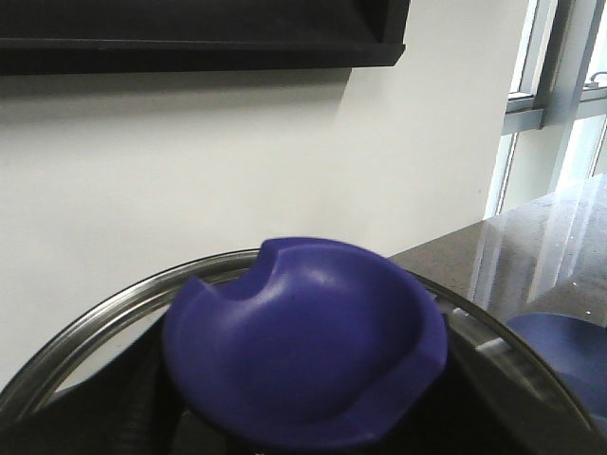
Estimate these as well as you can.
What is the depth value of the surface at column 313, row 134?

22.1 inches

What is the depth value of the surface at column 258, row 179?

20.9 inches

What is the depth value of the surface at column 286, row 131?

21.1 inches

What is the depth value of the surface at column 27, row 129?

14.7 inches

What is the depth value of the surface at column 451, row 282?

26.6 inches

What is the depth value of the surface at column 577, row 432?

2.7 inches

